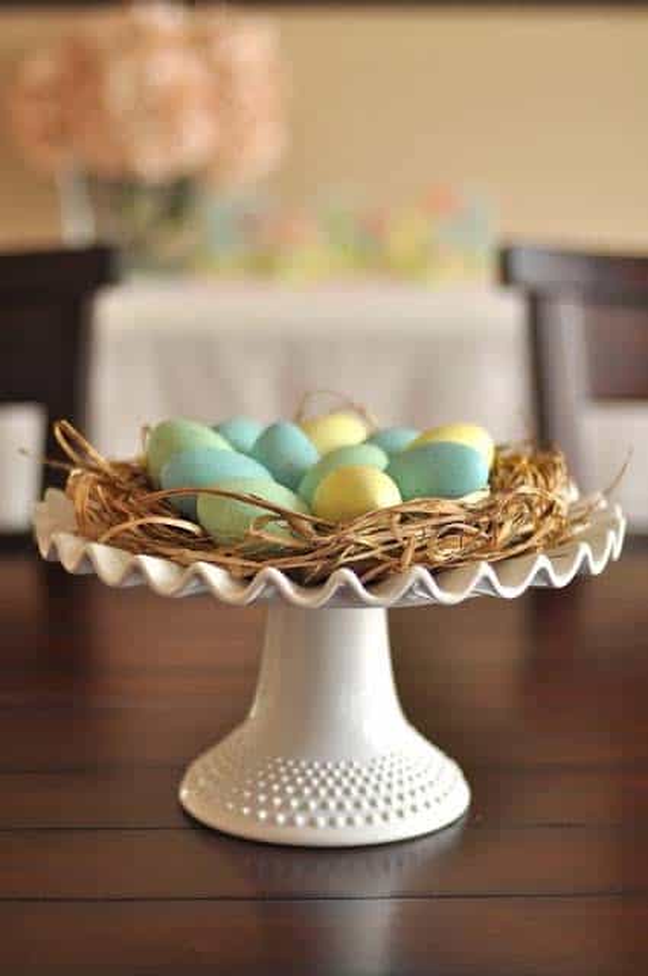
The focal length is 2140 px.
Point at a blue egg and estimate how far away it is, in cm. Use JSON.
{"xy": [205, 473], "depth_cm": 121.3}
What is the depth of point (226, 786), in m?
1.18
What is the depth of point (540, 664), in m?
1.46
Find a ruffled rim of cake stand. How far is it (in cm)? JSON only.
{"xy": [340, 580], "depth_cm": 109.1}
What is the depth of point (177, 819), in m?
1.18
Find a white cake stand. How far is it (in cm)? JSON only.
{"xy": [324, 687], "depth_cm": 120.9}
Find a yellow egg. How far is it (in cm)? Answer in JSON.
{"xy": [354, 493], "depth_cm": 116.4}
